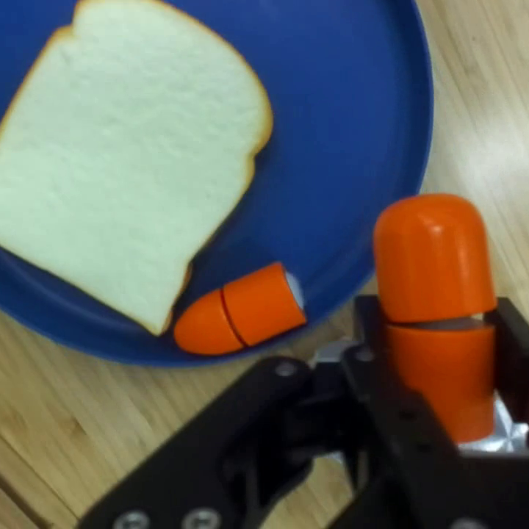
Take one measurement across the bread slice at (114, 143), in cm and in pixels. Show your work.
True size ≈ 10.3 cm
Edges: (19, 89), (230, 210)
Size in the image = √((230 − 19)² + (210 − 89)²) = 243 px
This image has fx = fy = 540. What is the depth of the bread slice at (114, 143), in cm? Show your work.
Depth = focal length × true size / size in the image = 540 × 10.3 / 243 = 22.9 cm
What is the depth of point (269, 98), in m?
0.260
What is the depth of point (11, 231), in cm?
24.7
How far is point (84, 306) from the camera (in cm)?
27.4
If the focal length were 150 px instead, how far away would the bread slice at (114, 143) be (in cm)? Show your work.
Depth = focal length × true size / size in the image = 150 × 10.3 / 243 = 6.4 cm
